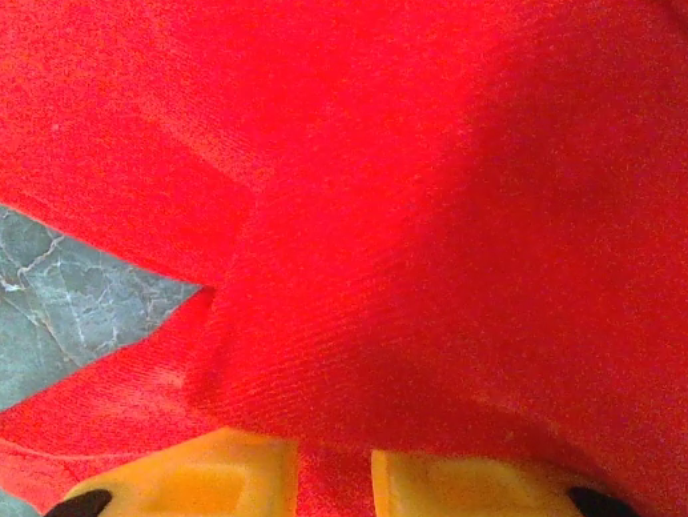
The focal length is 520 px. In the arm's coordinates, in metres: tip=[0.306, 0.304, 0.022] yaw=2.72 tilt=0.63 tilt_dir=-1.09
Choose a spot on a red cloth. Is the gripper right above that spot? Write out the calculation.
Red cloth: pixel (252, 111)
Spot straight below the gripper: (353, 420)
Gap right in the image ≈ -0.024 m
Gap up in the image ≈ 0.059 m
Image right, in the arm's axes = (cos(yaw), sin(yaw)) = (cos(2.72), sin(2.72)) = (-0.912, 0.409)
Image up, in the arm's axes = (-sin(yaw), cos(yaw)) = (-0.409, -0.912)
Move = gap right × image right + gap up × image up = -0.024 × (-0.912, 0.409) + 0.059 × (-0.409, -0.912) = (-0.002, -0.064) m
New position = tip + move = (0.306, 0.304) + (-0.002, -0.064) = (0.304, 0.240) m
Distance to move = √((-0.002)² + (-0.064)²) = 0.064 m
Lined up (within 0.02 m)? 0.064 ≥ 0.02, so no
